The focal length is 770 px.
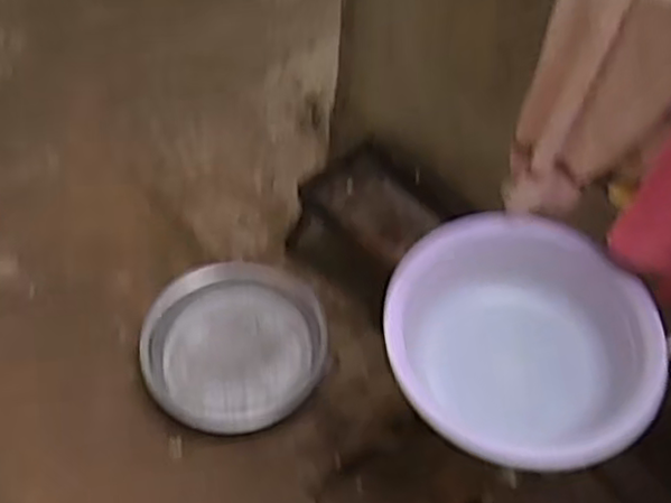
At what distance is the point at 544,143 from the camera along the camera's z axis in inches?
39.19

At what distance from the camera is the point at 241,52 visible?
2.411 metres

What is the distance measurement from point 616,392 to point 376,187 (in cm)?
78.2

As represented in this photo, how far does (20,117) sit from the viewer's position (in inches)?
85.23

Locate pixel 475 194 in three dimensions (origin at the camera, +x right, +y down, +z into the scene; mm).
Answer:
(278, -114, 1533)

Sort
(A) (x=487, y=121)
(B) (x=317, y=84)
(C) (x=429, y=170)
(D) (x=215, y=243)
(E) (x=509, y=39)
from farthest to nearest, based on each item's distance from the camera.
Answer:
(B) (x=317, y=84) > (D) (x=215, y=243) > (C) (x=429, y=170) > (A) (x=487, y=121) > (E) (x=509, y=39)

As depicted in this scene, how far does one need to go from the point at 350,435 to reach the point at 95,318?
2.152 ft

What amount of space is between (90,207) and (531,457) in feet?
4.335

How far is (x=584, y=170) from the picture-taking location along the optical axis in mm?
1004

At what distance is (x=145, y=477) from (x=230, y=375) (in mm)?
265

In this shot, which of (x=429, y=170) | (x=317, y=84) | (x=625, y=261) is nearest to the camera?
(x=625, y=261)

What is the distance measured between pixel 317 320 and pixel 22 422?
0.663m

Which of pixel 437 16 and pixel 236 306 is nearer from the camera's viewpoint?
pixel 437 16

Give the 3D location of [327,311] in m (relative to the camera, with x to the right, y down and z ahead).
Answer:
(-0.018, 0.139, 1.771)

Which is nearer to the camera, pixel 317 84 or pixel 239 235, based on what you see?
pixel 239 235

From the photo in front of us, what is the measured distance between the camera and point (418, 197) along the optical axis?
1.661 metres

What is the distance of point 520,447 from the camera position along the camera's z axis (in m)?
1.061

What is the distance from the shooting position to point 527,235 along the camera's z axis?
106.7cm

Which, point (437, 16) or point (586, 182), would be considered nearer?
point (586, 182)

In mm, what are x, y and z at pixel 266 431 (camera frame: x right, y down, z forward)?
(-144, 374, 1598)

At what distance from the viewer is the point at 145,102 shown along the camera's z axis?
216.6 centimetres

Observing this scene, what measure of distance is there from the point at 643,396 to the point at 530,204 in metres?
0.291

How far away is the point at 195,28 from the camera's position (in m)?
2.435
